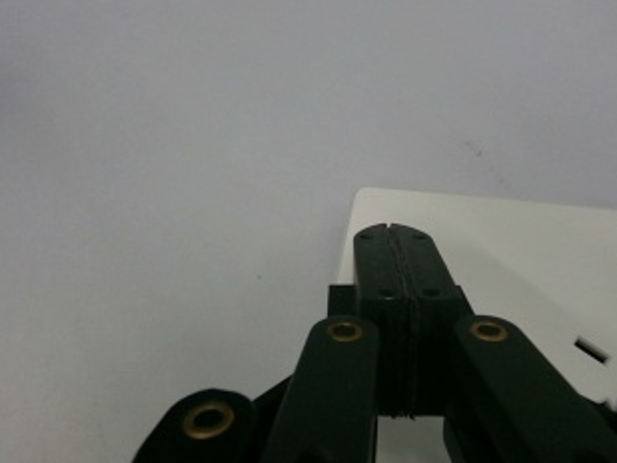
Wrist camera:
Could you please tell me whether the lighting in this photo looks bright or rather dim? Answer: Rather dim
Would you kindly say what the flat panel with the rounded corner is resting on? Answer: A pale grey surface
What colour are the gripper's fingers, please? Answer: Black
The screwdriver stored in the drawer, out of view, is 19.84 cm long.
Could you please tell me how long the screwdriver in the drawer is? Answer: 19.84 cm
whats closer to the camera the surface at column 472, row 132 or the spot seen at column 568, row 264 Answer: The spot seen at column 568, row 264.
